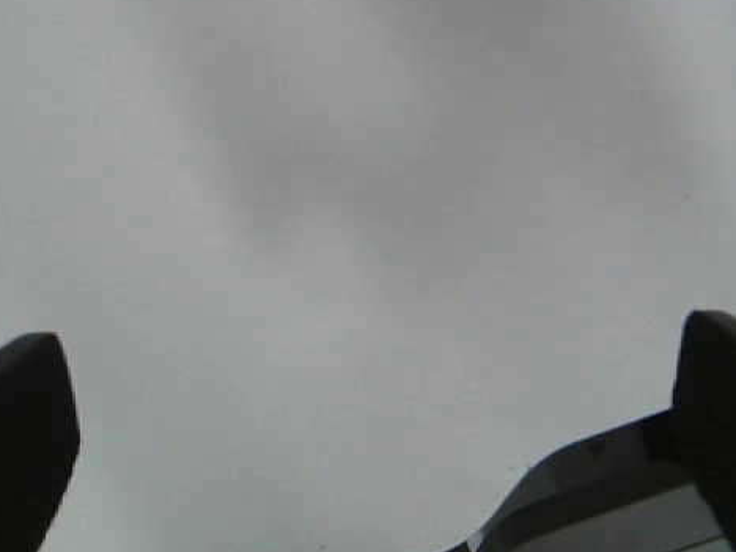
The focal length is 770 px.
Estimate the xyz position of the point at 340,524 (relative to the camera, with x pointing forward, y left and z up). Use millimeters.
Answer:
(315, 11, -97)

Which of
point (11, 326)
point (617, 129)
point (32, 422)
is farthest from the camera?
point (11, 326)

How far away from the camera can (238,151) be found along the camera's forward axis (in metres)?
0.281

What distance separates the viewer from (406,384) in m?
0.301

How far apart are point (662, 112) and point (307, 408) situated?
171mm

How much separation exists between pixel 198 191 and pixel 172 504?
12.5 centimetres

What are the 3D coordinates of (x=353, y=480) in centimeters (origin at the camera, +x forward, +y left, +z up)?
(31.0, 0.6, -7.9)

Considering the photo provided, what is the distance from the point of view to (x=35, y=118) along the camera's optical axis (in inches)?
11.07

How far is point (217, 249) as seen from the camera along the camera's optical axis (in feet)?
0.954

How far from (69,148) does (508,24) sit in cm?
16.4

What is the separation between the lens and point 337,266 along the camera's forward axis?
0.290 m

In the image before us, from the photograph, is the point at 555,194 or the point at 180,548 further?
the point at 180,548

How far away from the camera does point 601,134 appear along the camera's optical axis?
0.899ft

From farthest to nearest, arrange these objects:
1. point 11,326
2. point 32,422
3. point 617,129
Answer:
point 11,326 → point 617,129 → point 32,422

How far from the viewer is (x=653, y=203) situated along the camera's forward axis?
0.280m

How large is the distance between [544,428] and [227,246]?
14.0 cm

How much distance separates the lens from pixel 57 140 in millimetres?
283

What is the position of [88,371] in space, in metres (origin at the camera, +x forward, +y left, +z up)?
(0.304, 0.107, -0.036)

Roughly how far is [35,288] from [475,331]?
16.7cm

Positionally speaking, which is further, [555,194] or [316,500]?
[316,500]

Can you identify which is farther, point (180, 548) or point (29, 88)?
point (180, 548)

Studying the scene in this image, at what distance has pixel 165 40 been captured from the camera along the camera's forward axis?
27.2 cm

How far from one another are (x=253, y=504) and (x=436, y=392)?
0.085 meters
